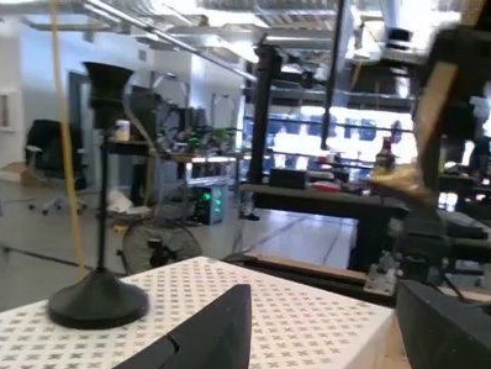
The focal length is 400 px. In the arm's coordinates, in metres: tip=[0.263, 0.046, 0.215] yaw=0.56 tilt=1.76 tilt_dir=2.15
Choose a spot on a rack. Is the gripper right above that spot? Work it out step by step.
Rack: pixel (317, 307)
Where the gripper would land: below the picture
Offset right in the picture ≈ 0.023 m
Offset up in the picture ≈ 0.208 m
Picture right, in the arm's axes = (cos(yaw), sin(yaw)) = (cos(0.56), sin(0.56)) = (0.847, 0.531)
Picture up, in the arm's axes = (-sin(yaw), cos(yaw)) = (-0.531, 0.847)
Move = offset right × picture right + offset up × picture up = 0.023 × (0.847, 0.531) + 0.208 × (-0.531, 0.847) = (-0.091, 0.188) m
Goal = tip + move = (0.263, 0.046) + (-0.091, 0.188) = (0.172, 0.234) m
Distance to move = √((-0.091)² + 0.188²) = 0.209 m
Lined up (within 0.02 m)? 0.209 ≥ 0.02, so no
